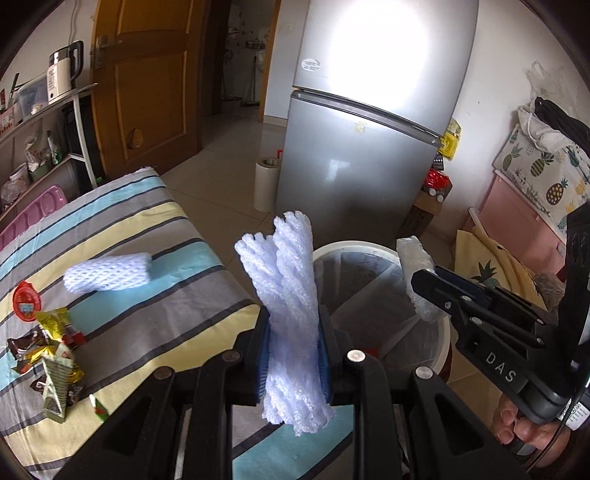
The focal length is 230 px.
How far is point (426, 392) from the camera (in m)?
0.052
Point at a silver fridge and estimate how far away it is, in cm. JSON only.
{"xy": [361, 147], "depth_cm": 60.0}
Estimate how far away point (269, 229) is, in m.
1.027
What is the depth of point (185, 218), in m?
0.277
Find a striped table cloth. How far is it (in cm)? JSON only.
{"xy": [166, 295], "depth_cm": 19.3}
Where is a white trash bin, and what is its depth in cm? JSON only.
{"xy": [444, 332], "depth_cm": 25.0}
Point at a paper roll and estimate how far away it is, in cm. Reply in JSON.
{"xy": [266, 184], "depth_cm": 98.8}
